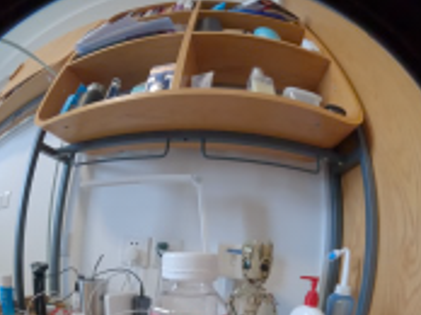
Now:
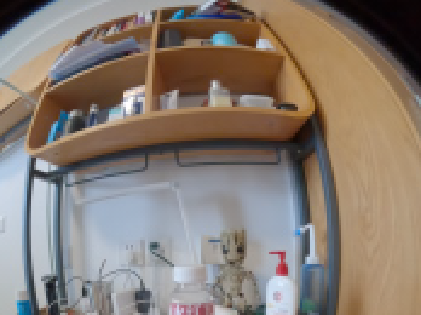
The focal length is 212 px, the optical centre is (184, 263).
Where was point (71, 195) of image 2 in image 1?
[79, 176]
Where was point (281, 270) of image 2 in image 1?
[311, 300]
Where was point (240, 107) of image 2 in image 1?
[285, 99]
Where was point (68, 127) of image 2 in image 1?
[85, 99]
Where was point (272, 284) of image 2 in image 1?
out of view
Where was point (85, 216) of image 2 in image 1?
[91, 202]
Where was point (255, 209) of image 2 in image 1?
[284, 221]
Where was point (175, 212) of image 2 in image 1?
[192, 211]
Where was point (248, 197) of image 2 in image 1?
[277, 206]
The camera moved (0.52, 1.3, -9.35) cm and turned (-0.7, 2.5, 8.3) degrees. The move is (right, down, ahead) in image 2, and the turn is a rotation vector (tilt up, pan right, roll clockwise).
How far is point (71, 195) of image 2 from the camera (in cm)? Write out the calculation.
Match in image 1: (79, 176)
Lens distortion: too large to triangulate
Estimated depth ≈ 69.0 cm
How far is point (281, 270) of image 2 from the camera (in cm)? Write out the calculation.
Match in image 1: (311, 300)
Lens distortion: too large to triangulate
Estimated depth ≈ 41.9 cm
